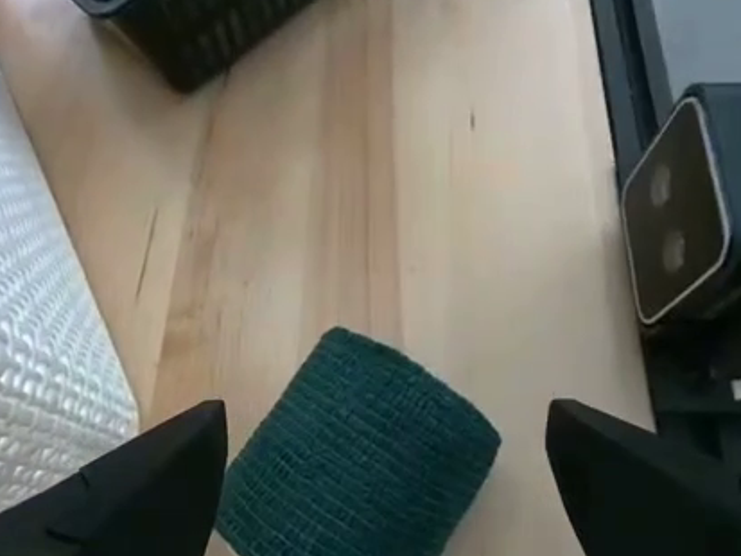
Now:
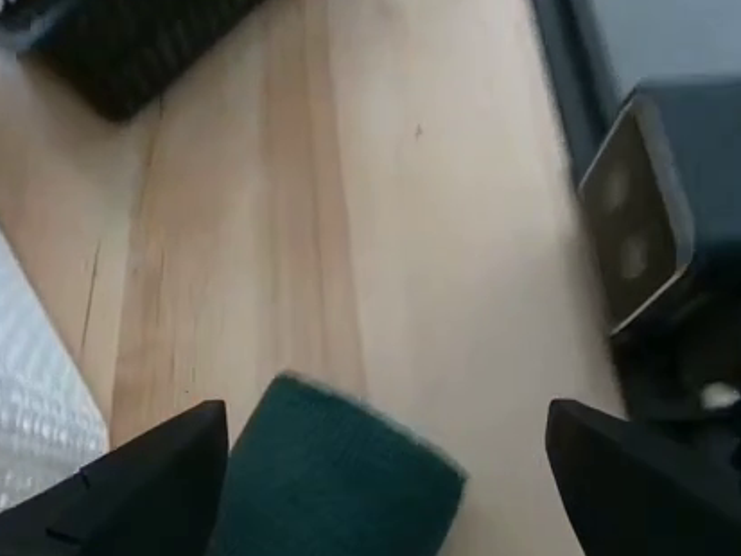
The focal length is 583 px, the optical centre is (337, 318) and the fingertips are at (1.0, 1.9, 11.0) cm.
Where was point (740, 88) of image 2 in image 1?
out of view
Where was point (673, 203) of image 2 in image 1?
[716, 201]
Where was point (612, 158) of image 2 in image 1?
[659, 157]
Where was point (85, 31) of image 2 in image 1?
[166, 5]
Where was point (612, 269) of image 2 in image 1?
[652, 263]
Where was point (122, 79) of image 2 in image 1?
[192, 53]
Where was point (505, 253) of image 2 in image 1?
[545, 244]
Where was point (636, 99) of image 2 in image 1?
[687, 102]
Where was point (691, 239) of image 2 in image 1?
[728, 235]
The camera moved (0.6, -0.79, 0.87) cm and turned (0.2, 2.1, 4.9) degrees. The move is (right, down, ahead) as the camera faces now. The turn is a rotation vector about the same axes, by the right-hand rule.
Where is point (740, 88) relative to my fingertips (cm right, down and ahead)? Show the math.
In image 1: out of view, so can't triangulate
Estimated depth ≈ 11.7 cm
Right of the camera = (x − centre x) × depth / focal length = (740 − 337) × 11.7 / 583 = 8.1 cm
Down from the camera = (y − centre y) × depth / focal length = (88 − 318) × 11.7 / 583 = -4.6 cm
From the fingertips = (right, down, depth) − fingertips = (8.1, -4.6, 11.7) − (1.0, 1.9, 11.0) = (7.1, -6.5, 0.7) cm
Would the fingertips close on that exact spot? no
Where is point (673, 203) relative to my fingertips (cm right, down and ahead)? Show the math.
In image 1: (716, 201)
Lens distortion: small
Corrected for the turn = (716, 201) rotated by (-0.2, -2.1, -4.9) degrees = (675, 175)
Shift in y = 175 − 203 = -28 px
Pixels from centre = 175 − 318 = -143 px
Depth = (focal length × move down − pixels from centre × move ahead) / shift = (583 × (-0.79) − (-143) × 0.87) / (-28) = (-460.57 − (-124.41)) / (-28) = -336.16 / (-28) = 12.0 cm
Right of the camera = (x − centre x) × depth / focal length = (673 − 337) × 12.0 / 583 = 6.9 cm
Down from the camera = (y − centre y) × depth / focal length = (203 − 318) × 12.0 / 583 = -2.4 cm
From the fingertips = (right, down, depth) − fingertips = (6.9, -2.4, 12.0) − (1.0, 1.9, 11.0) = (5.9, -4.3, 1.0) cm
Would the fingertips close on that exact spot? no
